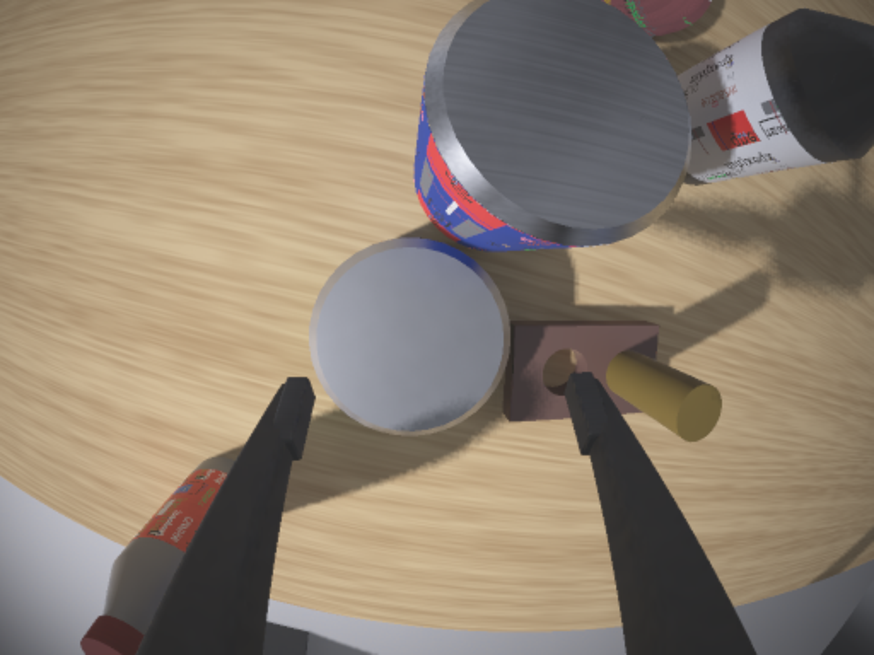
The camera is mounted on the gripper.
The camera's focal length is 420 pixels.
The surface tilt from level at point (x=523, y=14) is 0 degrees.
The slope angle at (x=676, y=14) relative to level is 37 degrees.
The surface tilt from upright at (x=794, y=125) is 0 degrees.
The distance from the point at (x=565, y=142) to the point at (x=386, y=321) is 4 inches.
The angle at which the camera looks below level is 80 degrees.
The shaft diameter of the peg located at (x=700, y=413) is 1 inch.
